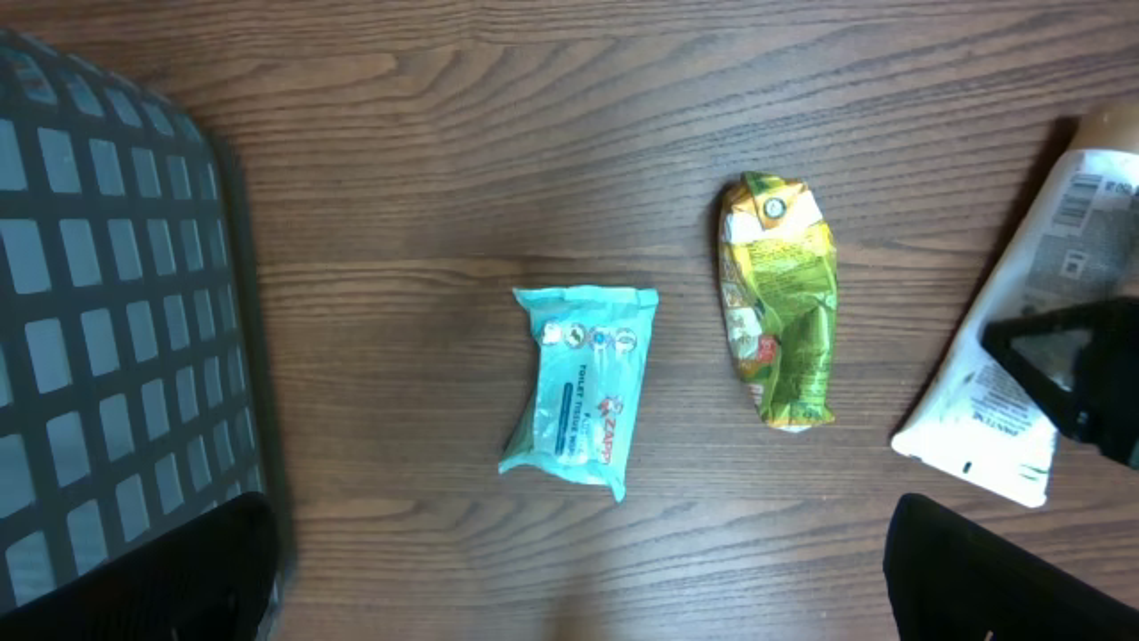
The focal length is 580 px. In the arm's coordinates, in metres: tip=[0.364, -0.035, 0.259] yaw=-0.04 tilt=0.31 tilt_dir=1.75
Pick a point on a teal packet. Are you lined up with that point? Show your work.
Teal packet: at (591, 321)
Where the gripper would land: (599, 315)
Offset right in the image ~ -0.004 m
Offset up in the image ~ -0.004 m
Image right, in the arm's axes = (cos(yaw), sin(yaw)) = (cos(-0.04), sin(-0.04)) = (0.999, -0.040)
Image up, in the arm's axes = (-sin(yaw), cos(yaw)) = (0.040, 0.999)
Move = offset right * image right + offset up * image up = -0.004 * (0.999, -0.040) + (-0.004) * (0.040, 0.999) = (-0.004, -0.004) m
Target = tip + move = (0.364, -0.035) + (-0.004, -0.004) = (0.360, -0.039) m
Distance to move = sqrt((-0.004)**2 + (-0.004)**2) = 0.006 m
Lined up (within 0.02 m)? 0.006 < 0.02, so yes
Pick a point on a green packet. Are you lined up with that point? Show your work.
Green packet: at (776, 241)
Where the gripper would land: (599, 315)
Offset right in the image ~ 0.090 m
Offset up in the image ~ 0.045 m
Image right, in the arm's axes = (cos(yaw), sin(yaw)) = (cos(-0.04), sin(-0.04)) = (0.999, -0.040)
Image up, in the arm's axes = (-sin(yaw), cos(yaw)) = (0.040, 0.999)
Move = offset right * image right + offset up * image up = 0.090 * (0.999, -0.040) + 0.045 * (0.040, 0.999) = (0.092, 0.041) m
Target = tip + move = (0.364, -0.035) + (0.092, 0.041) = (0.456, 0.006) m
Distance to move = sqrt(0.092**2 + 0.041**2) = 0.101 m
Lined up (within 0.02 m)? 0.101 >= 0.02, so no
